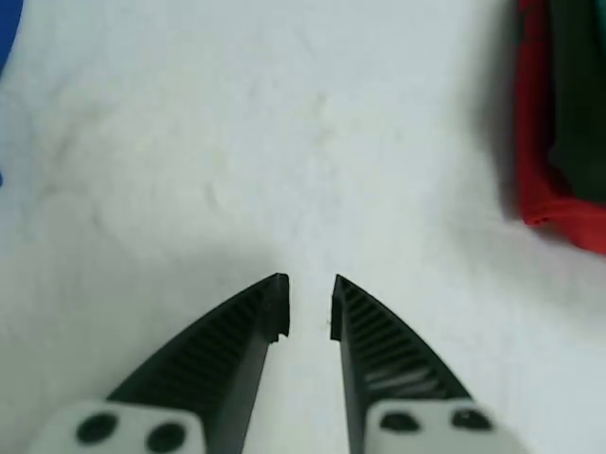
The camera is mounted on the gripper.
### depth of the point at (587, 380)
Around 165 millimeters.

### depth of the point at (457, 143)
Around 191 millimeters.

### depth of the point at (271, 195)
Around 171 millimeters.

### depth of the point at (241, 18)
Around 195 millimeters.

